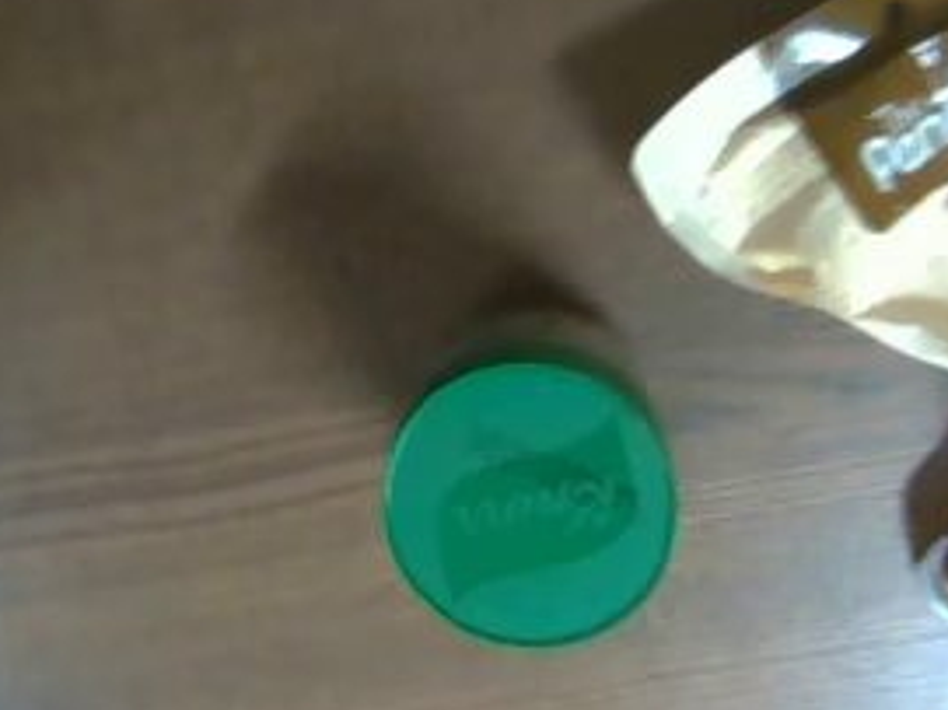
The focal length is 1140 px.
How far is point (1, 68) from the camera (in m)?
0.34
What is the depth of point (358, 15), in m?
0.33
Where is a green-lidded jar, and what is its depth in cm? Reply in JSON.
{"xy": [529, 480], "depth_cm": 25.0}
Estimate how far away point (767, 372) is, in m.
0.32
